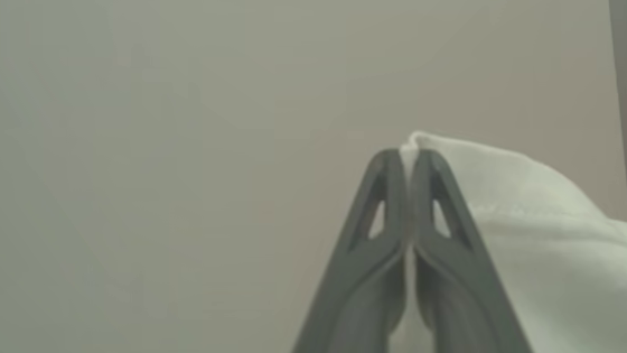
Query: Give the depth of pixel (71, 42) relative to the camera. Answer in meters. Tell me briefly.
Result: Close to 0.34 metres.
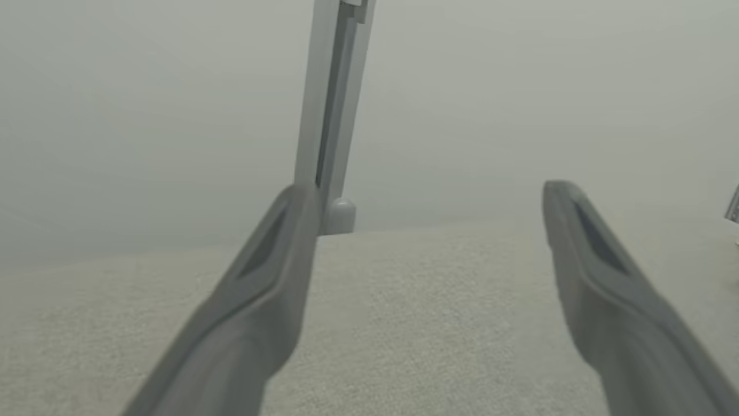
Query: Give the depth of pixel (474, 340) relative to the camera. Answer in meters. Tell me briefly.
Result: Close to 0.32 metres.
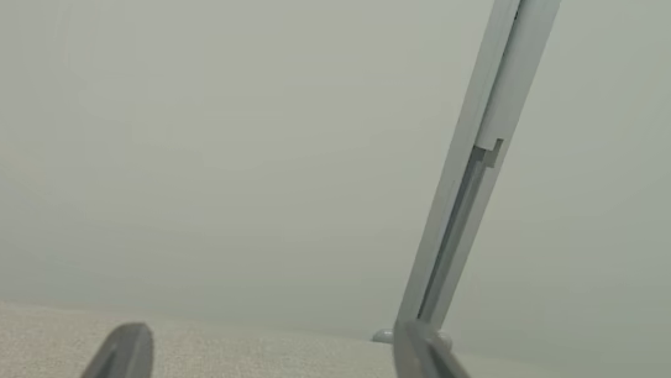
Query: Give the depth of pixel (281, 54) relative to the camera. Answer in meters. Tell me briefly.
Result: Close to 0.65 metres.
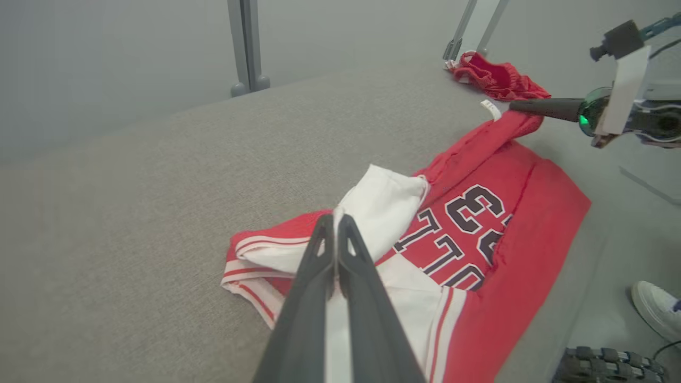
Query: Give the depth of pixel (147, 336) relative to the camera. Answer in meters. Tell me briefly.
Result: Close to 0.17 metres.
